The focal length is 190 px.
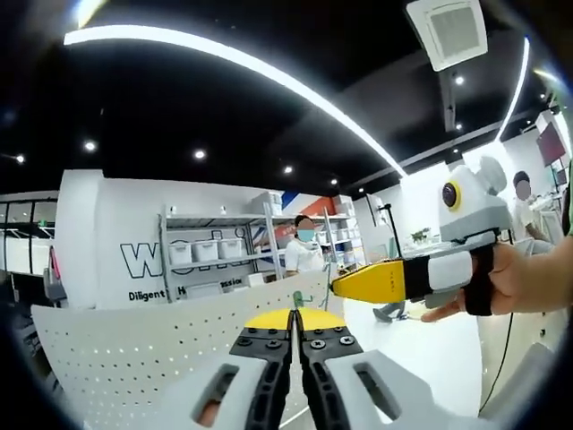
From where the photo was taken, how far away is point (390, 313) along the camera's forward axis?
0.77 meters

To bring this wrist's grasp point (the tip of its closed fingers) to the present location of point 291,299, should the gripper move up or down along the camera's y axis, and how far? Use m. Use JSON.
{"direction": "down", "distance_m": 0.118}

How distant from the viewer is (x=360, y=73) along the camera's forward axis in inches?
66.96

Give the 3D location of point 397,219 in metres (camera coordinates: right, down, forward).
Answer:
(3.318, -0.015, 5.276)

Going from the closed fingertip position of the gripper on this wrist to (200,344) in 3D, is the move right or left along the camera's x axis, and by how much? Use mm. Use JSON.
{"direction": "left", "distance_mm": 141}

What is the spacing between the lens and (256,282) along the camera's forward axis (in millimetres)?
2417

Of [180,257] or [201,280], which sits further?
[201,280]

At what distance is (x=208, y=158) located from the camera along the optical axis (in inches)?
109.25

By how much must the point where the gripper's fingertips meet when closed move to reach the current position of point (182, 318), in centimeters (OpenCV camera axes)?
(-16.1, 9.8, 9.8)

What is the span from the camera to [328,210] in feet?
16.65

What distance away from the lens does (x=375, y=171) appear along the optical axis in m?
4.72

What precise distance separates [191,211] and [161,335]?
272.8cm

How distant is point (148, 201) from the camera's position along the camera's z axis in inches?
82.78

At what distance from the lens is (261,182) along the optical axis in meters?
3.67

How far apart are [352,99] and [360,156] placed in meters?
1.85

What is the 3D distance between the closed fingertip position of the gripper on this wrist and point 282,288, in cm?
25.9

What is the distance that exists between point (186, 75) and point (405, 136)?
4020 mm

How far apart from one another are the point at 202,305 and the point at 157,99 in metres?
2.38

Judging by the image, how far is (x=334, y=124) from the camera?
2723 millimetres

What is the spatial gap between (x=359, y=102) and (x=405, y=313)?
270.1cm

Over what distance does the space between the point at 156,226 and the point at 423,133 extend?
5.22m

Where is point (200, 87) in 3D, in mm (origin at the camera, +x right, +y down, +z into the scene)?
(-999, -1464, 1544)

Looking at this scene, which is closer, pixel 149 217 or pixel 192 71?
pixel 192 71

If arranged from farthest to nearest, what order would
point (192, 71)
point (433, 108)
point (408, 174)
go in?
1. point (408, 174)
2. point (433, 108)
3. point (192, 71)

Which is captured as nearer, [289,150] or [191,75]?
[191,75]

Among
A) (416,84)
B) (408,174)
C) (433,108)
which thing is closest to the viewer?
(416,84)

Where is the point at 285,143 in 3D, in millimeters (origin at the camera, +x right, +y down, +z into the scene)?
(-99, -1263, 2989)
